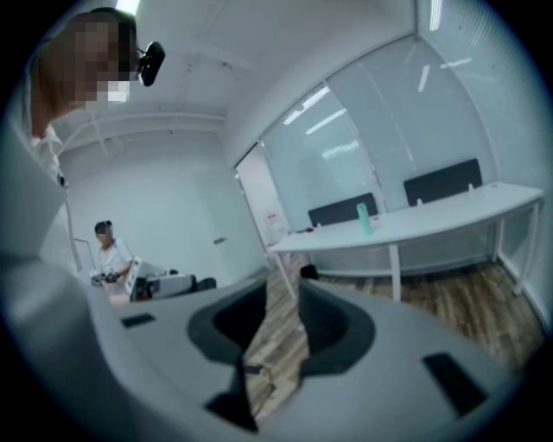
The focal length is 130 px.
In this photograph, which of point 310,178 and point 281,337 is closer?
point 281,337

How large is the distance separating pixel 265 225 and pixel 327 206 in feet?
6.26

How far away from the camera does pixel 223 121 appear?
2.51 metres

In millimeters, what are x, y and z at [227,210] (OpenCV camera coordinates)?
(-988, -146, 2384)

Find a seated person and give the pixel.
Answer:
(111, 251)

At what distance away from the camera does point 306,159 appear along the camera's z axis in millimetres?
1525

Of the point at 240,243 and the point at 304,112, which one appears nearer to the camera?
the point at 304,112

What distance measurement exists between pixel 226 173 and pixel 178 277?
109.37 inches

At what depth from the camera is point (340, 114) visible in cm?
108.9

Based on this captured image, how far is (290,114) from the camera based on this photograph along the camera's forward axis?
1461 mm

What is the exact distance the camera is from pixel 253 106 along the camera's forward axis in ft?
5.93

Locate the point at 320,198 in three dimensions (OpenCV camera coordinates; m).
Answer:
(0.509, -0.241, 1.537)

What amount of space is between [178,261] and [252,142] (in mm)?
2300

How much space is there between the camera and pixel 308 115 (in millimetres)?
1321

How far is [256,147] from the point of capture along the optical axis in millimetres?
2160

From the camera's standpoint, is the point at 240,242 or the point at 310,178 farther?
the point at 240,242

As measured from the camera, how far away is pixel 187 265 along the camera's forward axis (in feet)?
5.72

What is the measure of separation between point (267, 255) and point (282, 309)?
1.33 meters
